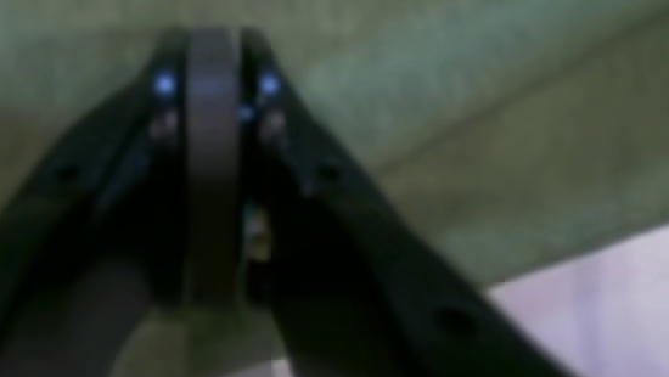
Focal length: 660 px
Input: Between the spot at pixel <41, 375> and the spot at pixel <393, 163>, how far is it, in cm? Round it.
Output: The distance from the spot at pixel <393, 163> to the spot at pixel <41, 375> is 9 centimeters.
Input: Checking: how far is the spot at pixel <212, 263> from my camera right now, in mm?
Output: The distance between the lens and the spot at pixel <212, 263> is 101 millimeters.
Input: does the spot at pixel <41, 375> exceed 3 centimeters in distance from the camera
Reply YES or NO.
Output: YES
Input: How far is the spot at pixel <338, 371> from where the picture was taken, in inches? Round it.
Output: Seen from the camera, the spot at pixel <338, 371> lies at a depth of 3 inches.
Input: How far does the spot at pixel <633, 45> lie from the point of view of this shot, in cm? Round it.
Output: The camera sees the spot at pixel <633, 45> at a depth of 15 centimeters.
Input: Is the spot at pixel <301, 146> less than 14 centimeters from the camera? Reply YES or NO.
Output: YES
